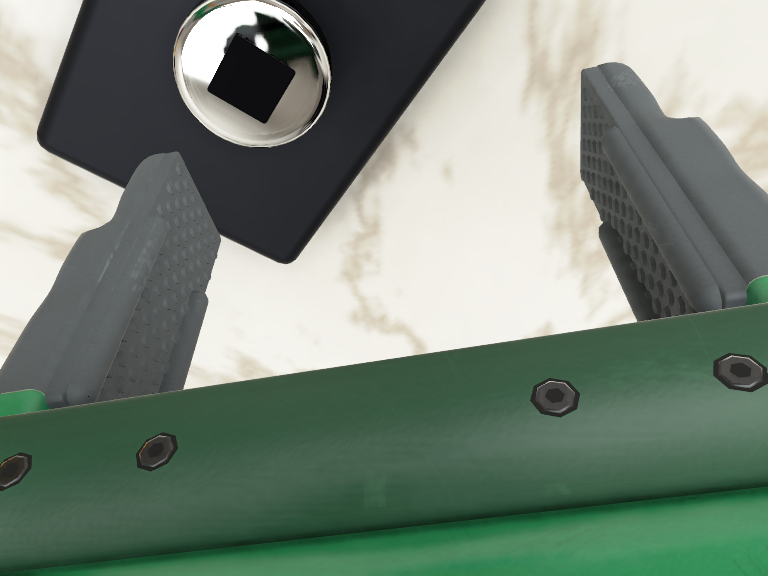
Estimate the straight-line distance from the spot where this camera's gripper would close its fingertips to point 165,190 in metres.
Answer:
0.052

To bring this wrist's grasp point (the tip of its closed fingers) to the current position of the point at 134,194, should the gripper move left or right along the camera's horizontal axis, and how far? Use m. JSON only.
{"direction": "left", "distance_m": 0.055}

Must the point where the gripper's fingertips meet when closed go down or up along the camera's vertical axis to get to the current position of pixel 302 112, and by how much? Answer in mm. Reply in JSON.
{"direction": "up", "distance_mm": 24}

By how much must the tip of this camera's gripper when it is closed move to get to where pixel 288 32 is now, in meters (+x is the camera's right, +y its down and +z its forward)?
(-0.027, -0.043, 0.025)

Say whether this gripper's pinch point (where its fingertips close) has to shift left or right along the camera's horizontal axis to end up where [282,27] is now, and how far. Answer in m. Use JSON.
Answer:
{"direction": "left", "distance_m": 0.029}

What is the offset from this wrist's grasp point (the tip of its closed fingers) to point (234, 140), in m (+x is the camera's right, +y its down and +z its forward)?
(-0.048, -0.016, 0.046)

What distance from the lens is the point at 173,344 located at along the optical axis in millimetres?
129

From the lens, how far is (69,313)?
0.105 metres

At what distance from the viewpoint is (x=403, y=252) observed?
304 mm

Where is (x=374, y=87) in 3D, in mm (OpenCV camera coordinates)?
(-3, -71, 214)

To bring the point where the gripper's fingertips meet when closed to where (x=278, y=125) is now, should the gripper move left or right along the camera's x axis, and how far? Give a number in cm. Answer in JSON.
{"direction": "left", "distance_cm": 3.3}

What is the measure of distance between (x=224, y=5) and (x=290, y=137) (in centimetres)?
4.3

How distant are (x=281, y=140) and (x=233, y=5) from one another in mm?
42

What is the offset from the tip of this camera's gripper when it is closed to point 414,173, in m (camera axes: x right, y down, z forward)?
(0.014, -0.021, 0.125)

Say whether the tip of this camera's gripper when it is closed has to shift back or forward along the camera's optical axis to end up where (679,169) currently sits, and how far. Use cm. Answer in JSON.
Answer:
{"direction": "back", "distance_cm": 5.0}

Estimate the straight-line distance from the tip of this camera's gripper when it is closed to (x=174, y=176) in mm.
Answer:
50

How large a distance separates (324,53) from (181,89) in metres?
0.045

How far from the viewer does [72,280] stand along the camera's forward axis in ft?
0.373

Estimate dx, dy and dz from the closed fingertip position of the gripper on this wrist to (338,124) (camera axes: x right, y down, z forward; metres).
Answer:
(-0.016, -0.029, 0.072)

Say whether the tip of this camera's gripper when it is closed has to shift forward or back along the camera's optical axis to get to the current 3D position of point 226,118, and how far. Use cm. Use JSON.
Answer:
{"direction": "forward", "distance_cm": 4.1}
